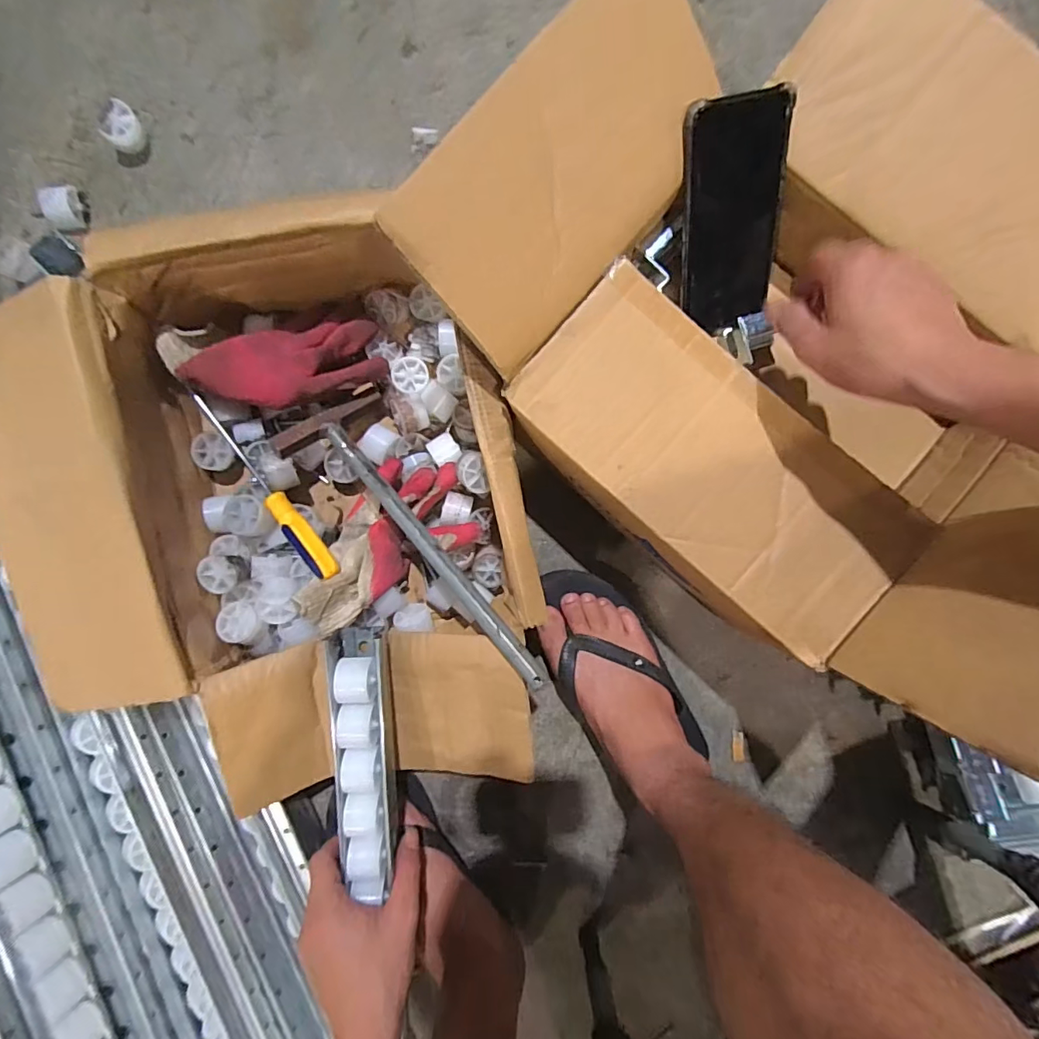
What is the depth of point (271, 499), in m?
0.438
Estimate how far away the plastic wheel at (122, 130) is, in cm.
48.8
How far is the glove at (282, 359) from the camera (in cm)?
45.0
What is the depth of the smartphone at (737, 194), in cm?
41.3
